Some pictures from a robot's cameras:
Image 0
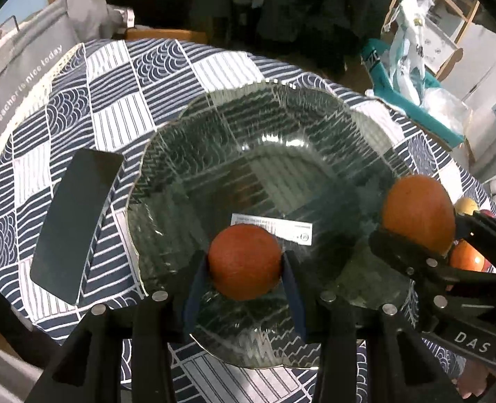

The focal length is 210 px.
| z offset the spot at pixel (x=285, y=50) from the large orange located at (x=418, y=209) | 45.5 cm. |
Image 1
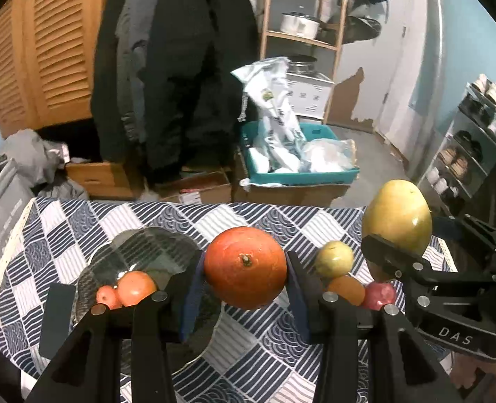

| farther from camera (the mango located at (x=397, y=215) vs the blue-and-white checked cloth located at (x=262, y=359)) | The blue-and-white checked cloth. |
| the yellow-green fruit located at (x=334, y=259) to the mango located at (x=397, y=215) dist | 21.8 cm. |
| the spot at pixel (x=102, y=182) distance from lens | 74.8 cm. |
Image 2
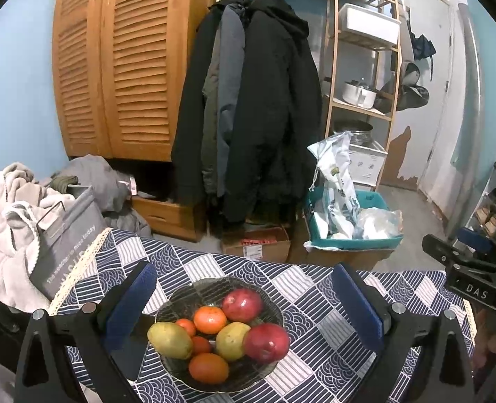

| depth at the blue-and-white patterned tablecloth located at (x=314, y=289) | 42.5 cm. |
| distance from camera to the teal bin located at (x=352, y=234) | 65.6 cm. |
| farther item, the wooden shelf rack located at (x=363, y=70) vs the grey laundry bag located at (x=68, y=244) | The wooden shelf rack. |
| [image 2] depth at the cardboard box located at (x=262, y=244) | 82.8 cm. |
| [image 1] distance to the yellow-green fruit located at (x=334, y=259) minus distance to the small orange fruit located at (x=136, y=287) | 6.0 cm. |
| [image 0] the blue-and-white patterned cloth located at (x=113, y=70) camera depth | 21.7 cm. |
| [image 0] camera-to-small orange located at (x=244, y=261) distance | 10.3 cm. |
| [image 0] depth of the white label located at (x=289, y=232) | 18.5 cm. |
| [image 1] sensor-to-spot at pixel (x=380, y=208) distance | 13.2 cm. |
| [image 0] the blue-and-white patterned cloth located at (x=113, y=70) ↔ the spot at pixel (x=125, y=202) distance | 20.9 cm. |
